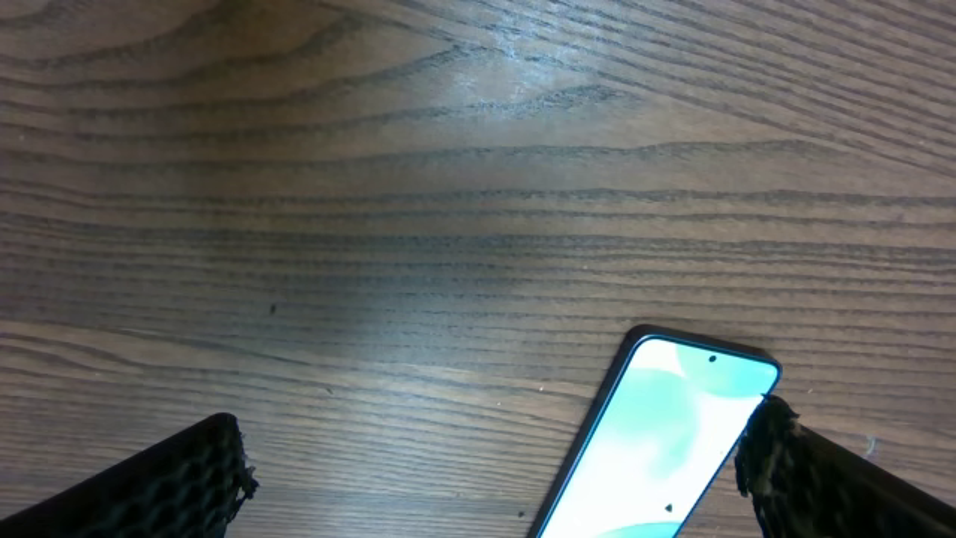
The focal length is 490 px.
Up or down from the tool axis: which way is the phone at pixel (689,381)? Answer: The gripper should go down.
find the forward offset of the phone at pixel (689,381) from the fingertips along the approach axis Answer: The phone at pixel (689,381) is 9.7 centimetres ahead.
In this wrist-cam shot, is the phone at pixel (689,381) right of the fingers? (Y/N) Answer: Y.
